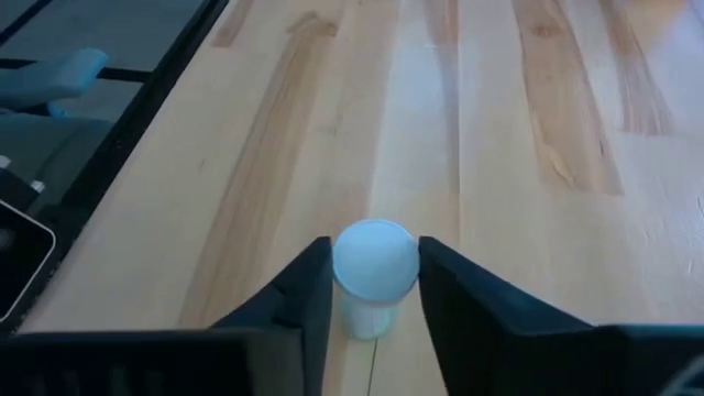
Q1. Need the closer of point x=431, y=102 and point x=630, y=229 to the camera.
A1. Going with point x=630, y=229.

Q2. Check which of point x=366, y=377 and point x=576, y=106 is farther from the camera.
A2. Point x=576, y=106, it's more distant.

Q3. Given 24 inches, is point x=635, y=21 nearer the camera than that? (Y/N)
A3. Y.

